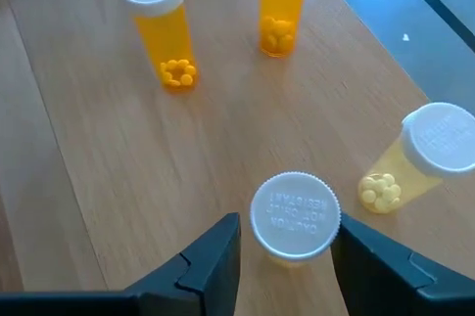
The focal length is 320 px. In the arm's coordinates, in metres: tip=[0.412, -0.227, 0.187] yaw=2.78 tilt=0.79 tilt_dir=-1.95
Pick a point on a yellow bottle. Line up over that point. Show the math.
Yellow bottle: pixel (425, 156)
Spot straight below the gripper: (290, 224)
Error right in the image ≈ 0.041 m
Error up in the image ≈ 0.018 m
Image right, in the arm's axes = (cos(yaw), sin(yaw)) = (cos(2.78), sin(2.78)) = (-0.935, 0.354)
Image up, in the arm's axes = (-sin(yaw), cos(yaw)) = (-0.354, -0.935)
Move = error right * image right + error up * image up = 0.041 * (-0.935, 0.354) + 0.018 * (-0.354, -0.935) = (-0.045, -0.002) m
New position = tip + move = (0.412, -0.227) + (-0.045, -0.002) = (0.367, -0.229) m
Distance to move = sqrt((-0.045)^2 + (-0.002)^2) = 0.045 m
Lined up to begin with (within 0.02 m)? 0.045 >= 0.02, so no
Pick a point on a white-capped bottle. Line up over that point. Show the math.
White-capped bottle: pixel (295, 214)
Spot straight below the gripper: (290, 224)
Error right in the image ≈ -0.001 m
Error up in the image ≈ -0.003 m
Image right, in the arm's axes = (cos(yaw), sin(yaw)) = (cos(2.78), sin(2.78)) = (-0.935, 0.354)
Image up, in the arm's axes = (-sin(yaw), cos(yaw)) = (-0.354, -0.935)
Move = error right * image right + error up * image up = -0.001 * (-0.935, 0.354) + (-0.003) * (-0.354, -0.935) = (0.002, 0.002) m
New position = tip + move = (0.412, -0.227) + (0.002, 0.002) = (0.414, -0.225) m
Distance to move = sqrt(0.002^2 + 0.002^2) = 0.003 m
Lined up to begin with (within 0.02 m)? 0.003 < 0.02, so yes
